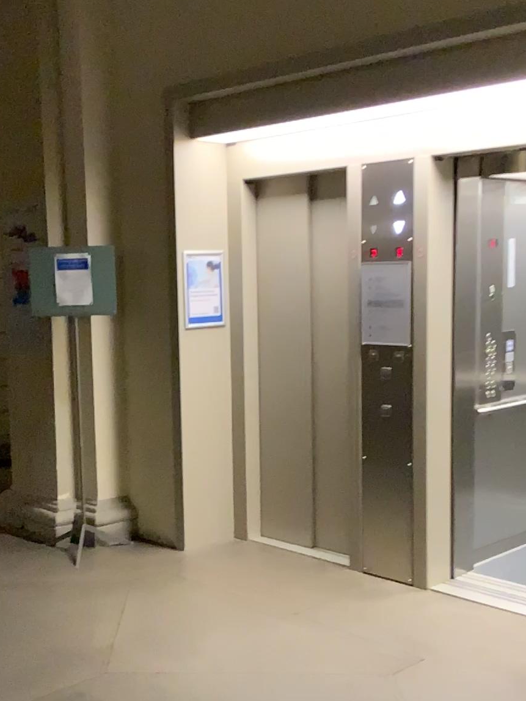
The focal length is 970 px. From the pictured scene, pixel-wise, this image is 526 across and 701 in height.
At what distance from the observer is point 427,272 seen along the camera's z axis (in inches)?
197

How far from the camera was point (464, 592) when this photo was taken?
4.95 meters

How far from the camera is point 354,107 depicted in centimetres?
470

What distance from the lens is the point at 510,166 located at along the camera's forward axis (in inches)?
192

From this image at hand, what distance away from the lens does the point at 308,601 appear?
15.9ft

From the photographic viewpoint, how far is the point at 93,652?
4.14 meters

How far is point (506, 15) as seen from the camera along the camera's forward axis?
4.06 metres
